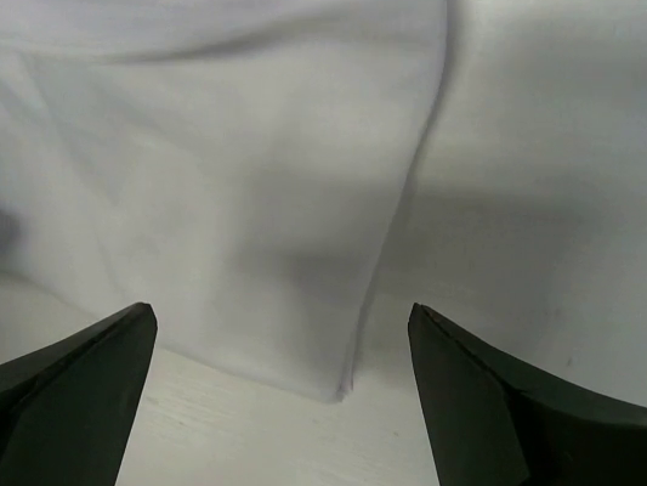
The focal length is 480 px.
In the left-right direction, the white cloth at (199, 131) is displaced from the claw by 39 millimeters left.
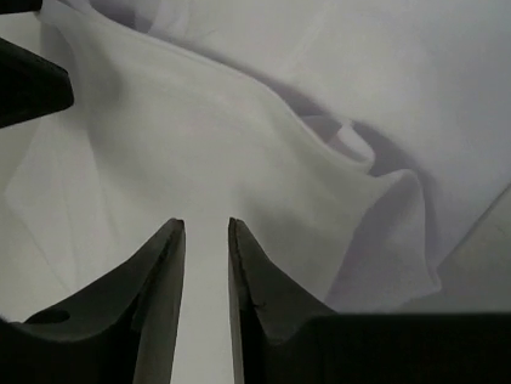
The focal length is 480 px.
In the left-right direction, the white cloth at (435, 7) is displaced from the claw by 73 millimeters right.
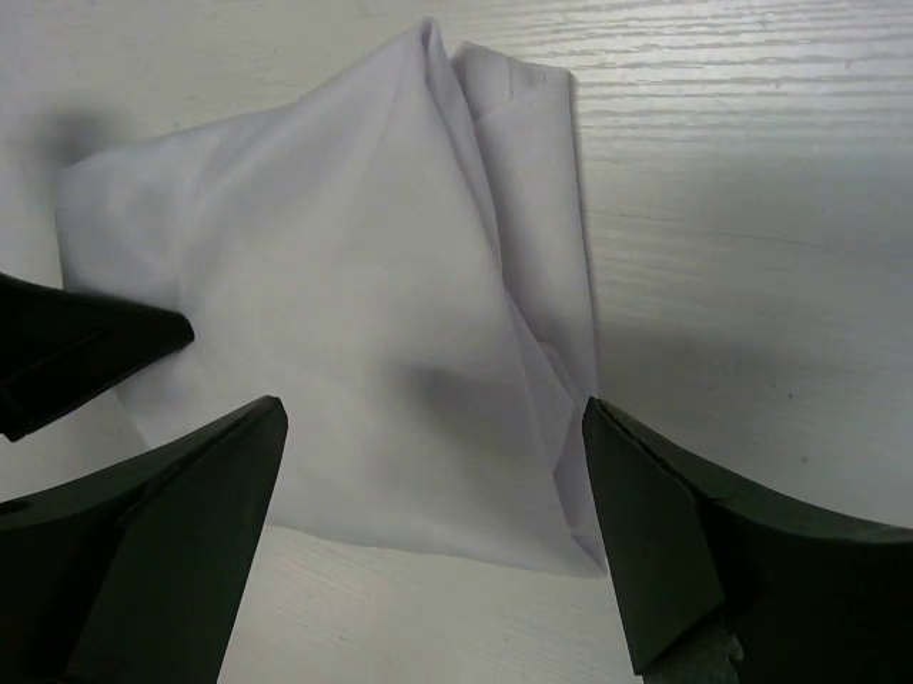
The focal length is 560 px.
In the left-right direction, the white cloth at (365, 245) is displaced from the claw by 30 millimeters left.
